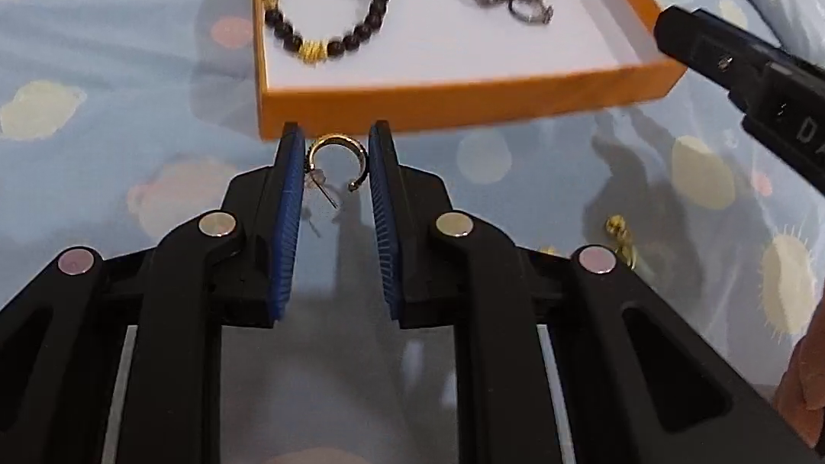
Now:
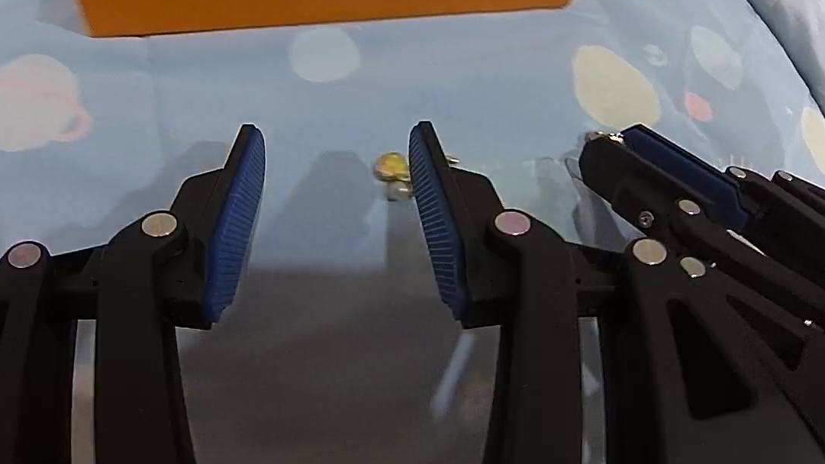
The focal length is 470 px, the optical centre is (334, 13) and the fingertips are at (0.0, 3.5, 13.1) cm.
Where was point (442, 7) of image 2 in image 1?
[574, 108]
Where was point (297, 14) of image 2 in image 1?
[462, 121]
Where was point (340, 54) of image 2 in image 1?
[498, 156]
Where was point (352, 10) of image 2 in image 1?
[506, 114]
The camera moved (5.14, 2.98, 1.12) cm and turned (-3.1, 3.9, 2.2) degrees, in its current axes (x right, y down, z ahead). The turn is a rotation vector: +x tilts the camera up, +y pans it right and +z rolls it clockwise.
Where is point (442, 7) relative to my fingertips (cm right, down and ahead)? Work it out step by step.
In image 1: (574, 108)
Lens distortion: too large to triangulate
Depth by eye ≈ 18.1 cm
Right of the camera = (x − centre x) × depth ÷ focal length = (442 − 334) × 18.1 ÷ 470 = 4.2 cm
Down from the camera = (y − centre y) × depth ÷ focal length = (7 − 13) × 18.1 ÷ 470 = -0.2 cm
Offset = (right, down, depth) − fingertips = (4.2, -0.2, 18.1) − (0.0, 3.5, 13.1) = (4.2, -3.7, 5.0) cm
If I closed now, would that point be between the fingertips? no
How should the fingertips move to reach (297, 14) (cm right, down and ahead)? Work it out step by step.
In image 1: (462, 121)
Lens distortion: small
Without the rotation = (462, 121) rotated by (3.1, -3.9, -2.2) degrees = (430, 89)
Shift in x = 430 − 297 = 133 px
Pixels from centre = 430 − 334 = 96 px
Depth = (focal length × move right − pixels from centre × move ahead) ÷ shift = (470 × 5.14 − 96 × 1.12) ÷ 133 = (2415.8 − 107.52) ÷ 133 = 2308.28 ÷ 133 = 17.4 cm
Right of the camera = (x − centre x) × depth ÷ focal length = (297 − 334) × 17.4 ÷ 470 = -1.4 cm
Down from the camera = (y − centre y) × depth ÷ focal length = (14 − 13) × 17.4 ÷ 470 = 0.0 cm
Offset = (right, down, depth) − fingertips = (-1.4, 0.0, 17.4) − (0.0, 3.5, 13.1) = (-1.4, -3.5, 4.3) cm
If I closed now, would that point be between the fingertips? no
